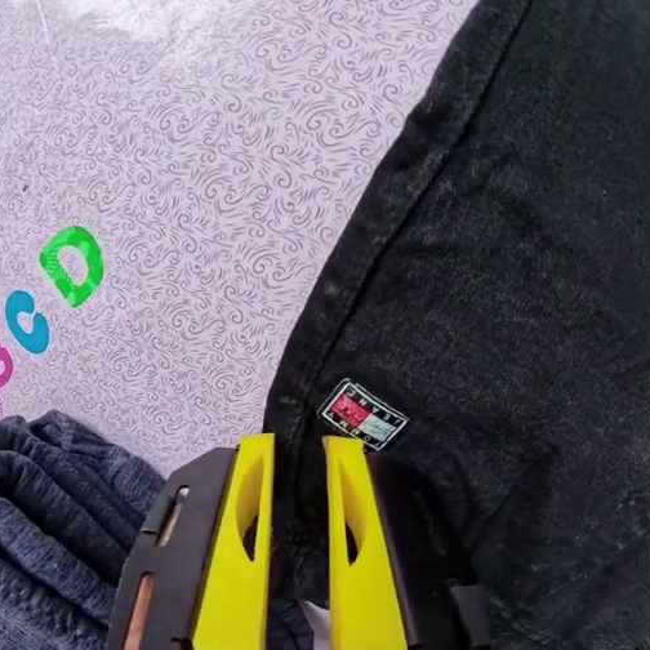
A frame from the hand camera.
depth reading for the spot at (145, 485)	18.0 cm
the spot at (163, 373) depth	17.7 cm
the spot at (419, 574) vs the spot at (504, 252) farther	the spot at (504, 252)
